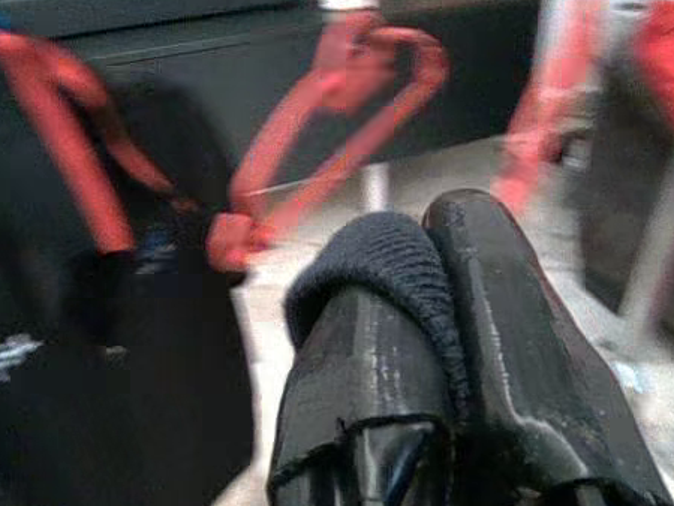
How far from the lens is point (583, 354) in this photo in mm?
63

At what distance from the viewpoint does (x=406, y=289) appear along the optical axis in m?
0.064

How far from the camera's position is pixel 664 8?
852 millimetres

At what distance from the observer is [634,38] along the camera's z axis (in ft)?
2.992

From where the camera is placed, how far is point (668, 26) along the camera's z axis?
33.64 inches

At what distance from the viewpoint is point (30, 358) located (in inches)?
17.22

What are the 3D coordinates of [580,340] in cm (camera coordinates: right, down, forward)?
(2.6, 0.9, 6.5)

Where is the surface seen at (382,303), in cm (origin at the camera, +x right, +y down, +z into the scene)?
(0.5, 0.5, 6.4)

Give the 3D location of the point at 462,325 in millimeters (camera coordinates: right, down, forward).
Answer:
(13, 8, 63)

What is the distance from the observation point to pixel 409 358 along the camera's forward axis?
0.060m

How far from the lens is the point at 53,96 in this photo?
0.393 m

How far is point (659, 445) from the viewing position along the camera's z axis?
98.6 cm
